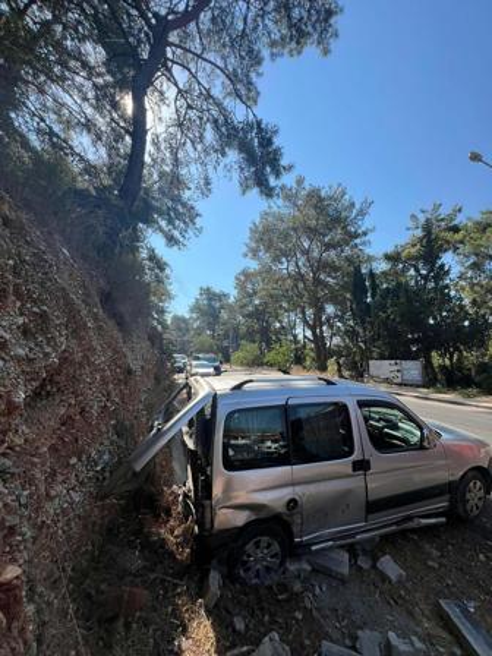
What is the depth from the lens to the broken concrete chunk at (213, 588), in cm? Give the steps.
Edge pixels: (216, 568), (208, 610)
Actual span parallel to the image plane ≈ 33.5 cm
Span in pixels = √((216 − 208)² + (610 − 568)²) = 43 px
Focal length ≈ 390 px
Depth = focal length × actual span ÷ span in pixels = 390 × 33.5 ÷ 43 = 303.8 cm
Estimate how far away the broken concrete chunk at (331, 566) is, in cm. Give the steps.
Edge pixels: (308, 561), (349, 561)
Actual span parallel to the image plane ≈ 36.7 cm
Span in pixels = 349 − 308 = 41 px
Depth = focal length × actual span ÷ span in pixels = 390 × 36.7 ÷ 41 = 349.1 cm
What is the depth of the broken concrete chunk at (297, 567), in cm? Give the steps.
Edge pixels: (286, 567), (311, 567)
Actual span parallel to the image plane ≈ 23.0 cm
Span in pixels = 311 − 286 = 25 px
Depth = focal length × actual span ÷ span in pixels = 390 × 23.0 ÷ 25 = 358.8 cm
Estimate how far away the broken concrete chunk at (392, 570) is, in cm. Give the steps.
Edge pixels: (381, 556), (402, 580)
Actual span parallel to the image plane ≈ 28.6 cm
Span in pixels = √((402 − 381)² + (580 − 556)²) = 32 px
Depth = focal length × actual span ÷ span in pixels = 390 × 28.6 ÷ 32 = 348.6 cm
